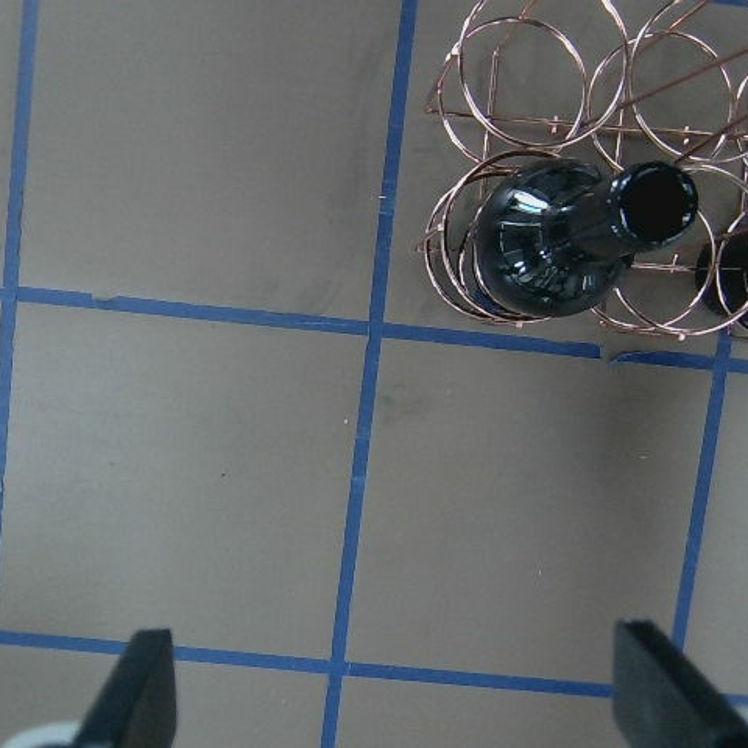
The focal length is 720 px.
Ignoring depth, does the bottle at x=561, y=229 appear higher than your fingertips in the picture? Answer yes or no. Yes.
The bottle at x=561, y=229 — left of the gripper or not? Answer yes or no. No.
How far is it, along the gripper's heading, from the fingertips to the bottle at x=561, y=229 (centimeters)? 13.3
